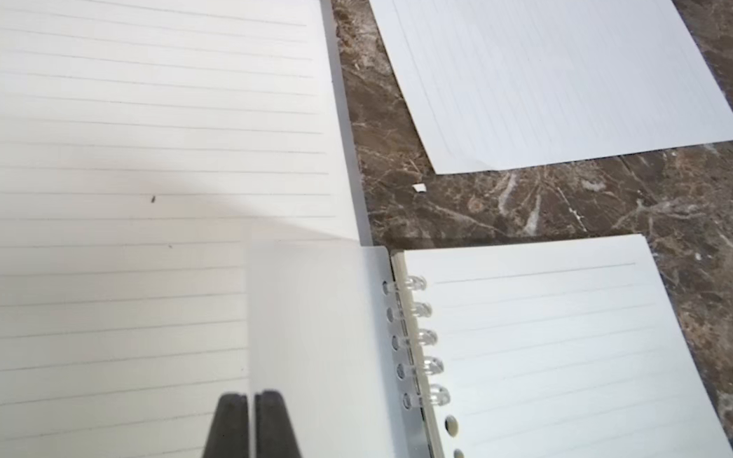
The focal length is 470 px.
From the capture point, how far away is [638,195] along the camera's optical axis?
301 mm

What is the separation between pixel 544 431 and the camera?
224mm

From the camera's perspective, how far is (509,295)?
9.19 inches

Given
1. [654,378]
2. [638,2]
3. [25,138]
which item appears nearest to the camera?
[25,138]

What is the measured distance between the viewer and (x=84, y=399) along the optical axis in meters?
0.139

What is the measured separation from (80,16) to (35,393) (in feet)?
0.434

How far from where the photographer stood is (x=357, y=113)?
0.224 metres

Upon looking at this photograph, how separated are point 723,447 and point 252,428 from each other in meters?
0.257

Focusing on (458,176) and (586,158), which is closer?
(458,176)

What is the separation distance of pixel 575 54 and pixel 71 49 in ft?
0.939

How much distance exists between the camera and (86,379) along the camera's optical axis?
5.51 inches

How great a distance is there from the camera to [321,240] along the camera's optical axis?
7.63 inches

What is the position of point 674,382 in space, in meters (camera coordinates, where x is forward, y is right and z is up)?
(0.268, 0.132, -0.061)

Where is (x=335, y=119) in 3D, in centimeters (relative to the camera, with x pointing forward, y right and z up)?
(21.2, -1.5, 4.6)

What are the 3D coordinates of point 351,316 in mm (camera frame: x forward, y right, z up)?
(192, -8, -31)

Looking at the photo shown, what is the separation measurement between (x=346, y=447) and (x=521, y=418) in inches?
3.03

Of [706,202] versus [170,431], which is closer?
[170,431]

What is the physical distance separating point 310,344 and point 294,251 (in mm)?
32

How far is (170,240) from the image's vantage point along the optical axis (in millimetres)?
163

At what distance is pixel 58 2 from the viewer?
0.158 meters

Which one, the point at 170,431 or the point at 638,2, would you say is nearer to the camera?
the point at 170,431

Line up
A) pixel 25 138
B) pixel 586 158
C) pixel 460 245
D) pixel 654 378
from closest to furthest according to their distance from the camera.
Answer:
pixel 25 138
pixel 460 245
pixel 654 378
pixel 586 158

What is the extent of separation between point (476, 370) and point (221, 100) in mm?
144
